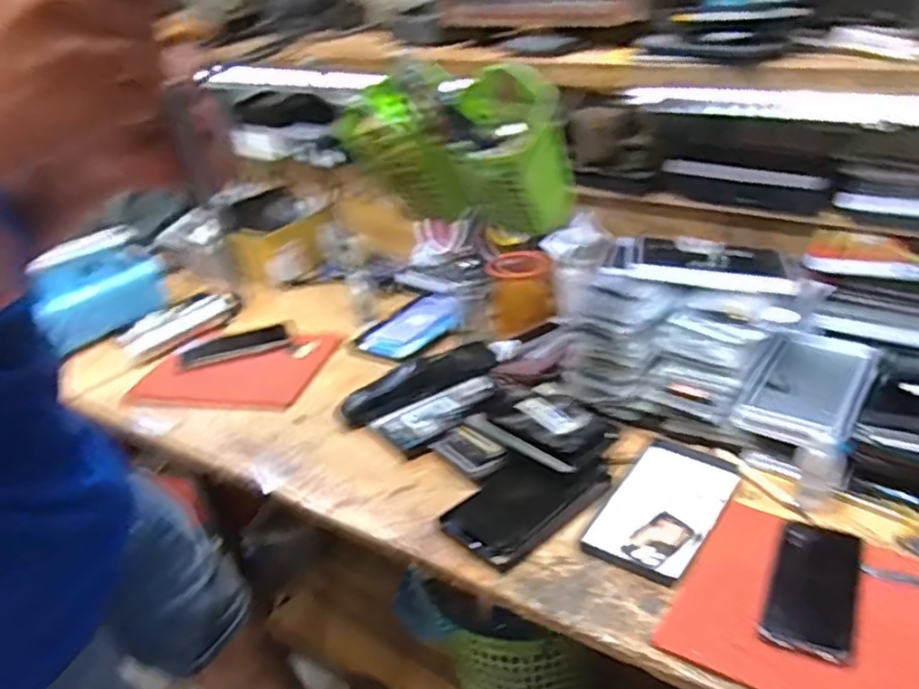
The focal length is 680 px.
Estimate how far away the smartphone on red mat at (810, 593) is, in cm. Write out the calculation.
Edges: (834, 530), (803, 655)
True span ≈ 11.4 cm
Span in the image = √((834 − 803)² + (655 − 530)²) = 129 px
Depth = focal length × true span / span in the image = 680 × 11.4 / 129 = 60.1 cm
